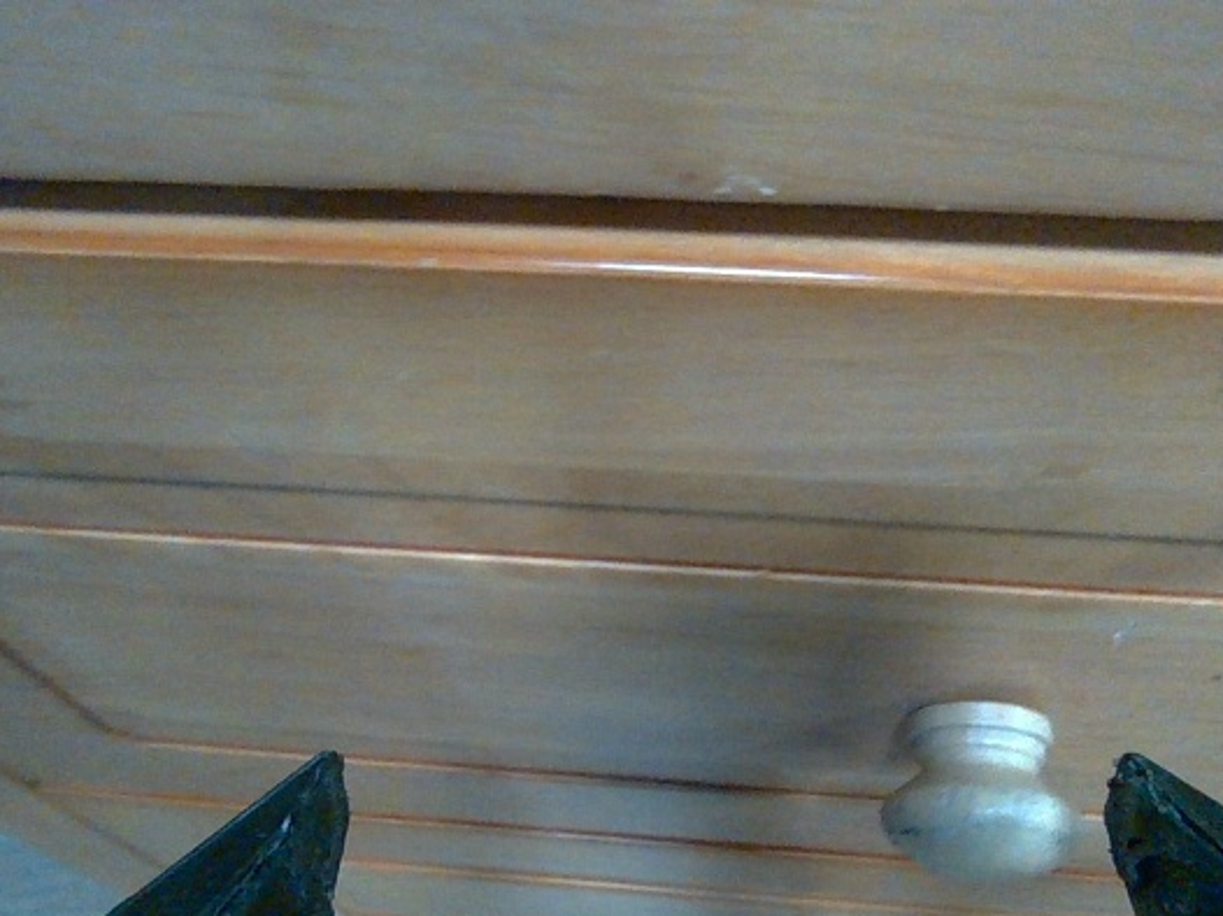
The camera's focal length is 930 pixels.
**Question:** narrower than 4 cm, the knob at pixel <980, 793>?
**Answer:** yes

